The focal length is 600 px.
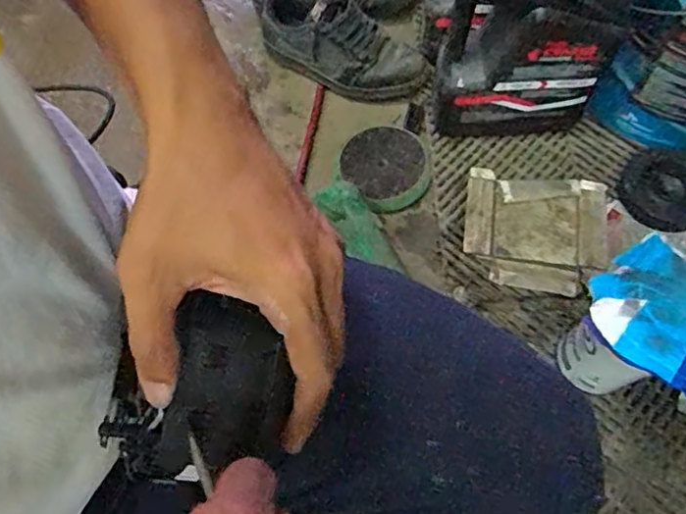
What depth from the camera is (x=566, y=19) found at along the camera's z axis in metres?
0.700

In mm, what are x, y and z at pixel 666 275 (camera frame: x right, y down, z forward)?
(299, 17, 572)

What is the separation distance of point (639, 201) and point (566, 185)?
0.094 m

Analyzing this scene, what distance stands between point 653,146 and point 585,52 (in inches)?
8.26

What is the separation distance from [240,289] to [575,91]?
682mm

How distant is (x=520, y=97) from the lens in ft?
2.649

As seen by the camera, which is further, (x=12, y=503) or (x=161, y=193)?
(x=12, y=503)

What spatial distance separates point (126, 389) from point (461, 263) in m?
0.557

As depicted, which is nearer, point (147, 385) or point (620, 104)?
point (147, 385)

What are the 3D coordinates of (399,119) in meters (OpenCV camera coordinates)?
(0.091, -0.222, 0.967)

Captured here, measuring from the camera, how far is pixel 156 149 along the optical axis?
262 mm

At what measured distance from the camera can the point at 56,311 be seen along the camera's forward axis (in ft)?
0.999

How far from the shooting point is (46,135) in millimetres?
269

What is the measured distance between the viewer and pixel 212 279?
26.6cm

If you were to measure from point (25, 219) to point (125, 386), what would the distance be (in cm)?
13.3

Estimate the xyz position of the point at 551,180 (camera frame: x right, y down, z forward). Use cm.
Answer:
(29.3, -10.8, 86.3)

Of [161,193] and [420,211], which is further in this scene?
[420,211]

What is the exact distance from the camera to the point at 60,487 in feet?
1.094

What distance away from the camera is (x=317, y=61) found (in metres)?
0.904

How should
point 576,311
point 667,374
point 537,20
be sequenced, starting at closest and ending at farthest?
1. point 667,374
2. point 537,20
3. point 576,311

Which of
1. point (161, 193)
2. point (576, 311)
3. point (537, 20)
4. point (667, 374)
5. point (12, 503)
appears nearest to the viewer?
point (161, 193)

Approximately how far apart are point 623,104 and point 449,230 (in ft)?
0.963

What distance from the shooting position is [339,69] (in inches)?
35.38
